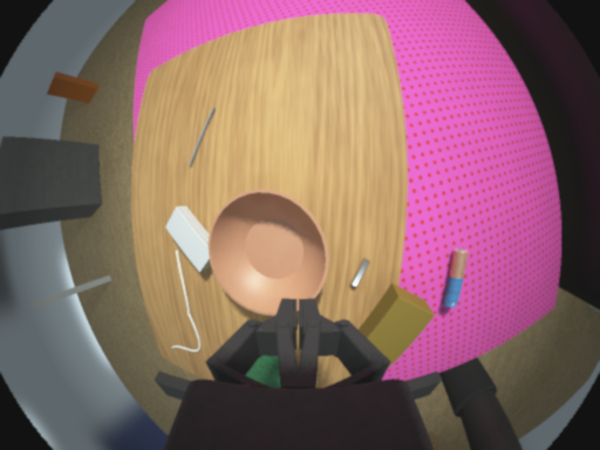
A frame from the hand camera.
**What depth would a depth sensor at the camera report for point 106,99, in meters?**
1.260

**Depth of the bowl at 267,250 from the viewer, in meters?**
0.228

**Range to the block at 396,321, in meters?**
0.172

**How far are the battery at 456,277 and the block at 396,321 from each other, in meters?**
0.083

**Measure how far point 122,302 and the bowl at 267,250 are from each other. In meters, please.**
2.237

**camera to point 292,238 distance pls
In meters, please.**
0.220

